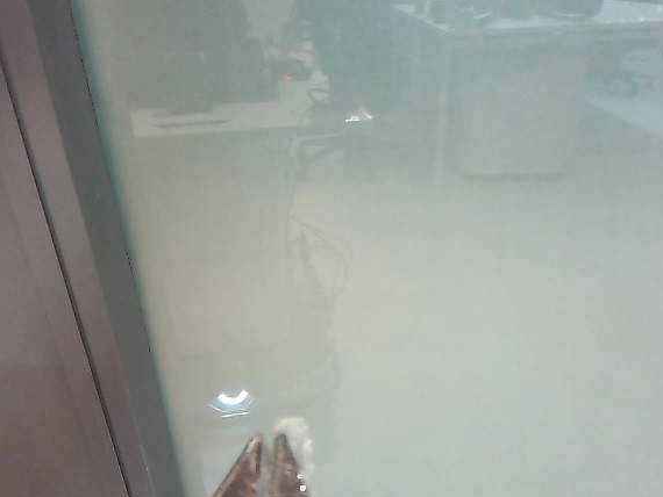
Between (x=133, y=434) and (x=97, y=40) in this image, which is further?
(x=133, y=434)

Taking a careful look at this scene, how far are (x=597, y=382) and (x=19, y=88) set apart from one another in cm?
54.6

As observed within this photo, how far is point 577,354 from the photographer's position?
49.1 centimetres

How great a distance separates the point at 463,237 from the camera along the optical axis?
17.53 inches

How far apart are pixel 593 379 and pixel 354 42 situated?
37.4 centimetres

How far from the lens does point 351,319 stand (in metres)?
0.486

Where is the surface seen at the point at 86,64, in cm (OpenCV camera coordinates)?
(-18.5, -13.9, 39.6)

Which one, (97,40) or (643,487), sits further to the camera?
(643,487)

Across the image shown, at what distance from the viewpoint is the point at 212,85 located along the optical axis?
39.9cm

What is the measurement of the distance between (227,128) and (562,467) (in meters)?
0.472

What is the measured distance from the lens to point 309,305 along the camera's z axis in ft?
1.580

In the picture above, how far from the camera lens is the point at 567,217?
434 mm

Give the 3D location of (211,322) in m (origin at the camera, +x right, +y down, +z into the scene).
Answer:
(-0.113, 0.069, 0.494)

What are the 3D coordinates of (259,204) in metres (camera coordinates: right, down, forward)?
(-0.060, -0.036, 0.440)

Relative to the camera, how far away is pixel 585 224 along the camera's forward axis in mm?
435

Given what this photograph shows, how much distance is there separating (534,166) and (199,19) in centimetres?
27.6

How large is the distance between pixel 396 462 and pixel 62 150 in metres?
0.435

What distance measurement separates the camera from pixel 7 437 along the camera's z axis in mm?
542

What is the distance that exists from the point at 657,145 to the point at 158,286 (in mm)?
425

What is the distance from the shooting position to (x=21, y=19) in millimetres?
355

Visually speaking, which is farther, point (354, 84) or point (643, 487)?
point (643, 487)
